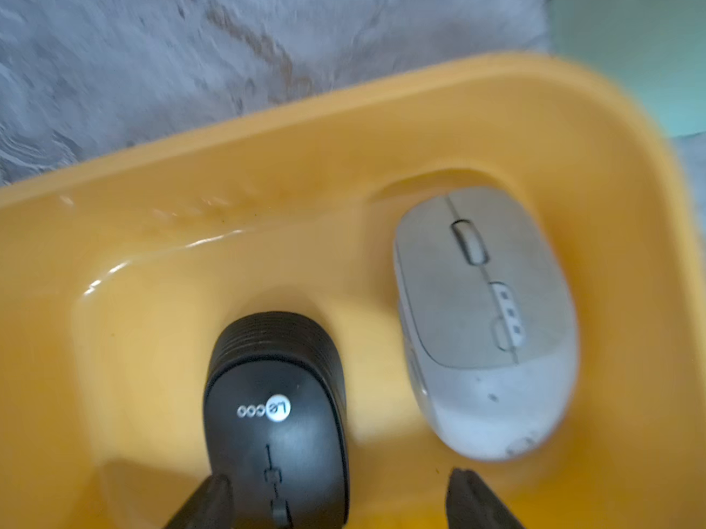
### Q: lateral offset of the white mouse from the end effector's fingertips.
Roughly 0.051 meters to the right.

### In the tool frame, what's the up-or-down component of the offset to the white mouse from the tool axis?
Jog 0.021 meters up.

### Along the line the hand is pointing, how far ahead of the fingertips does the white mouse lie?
About 0.045 meters.

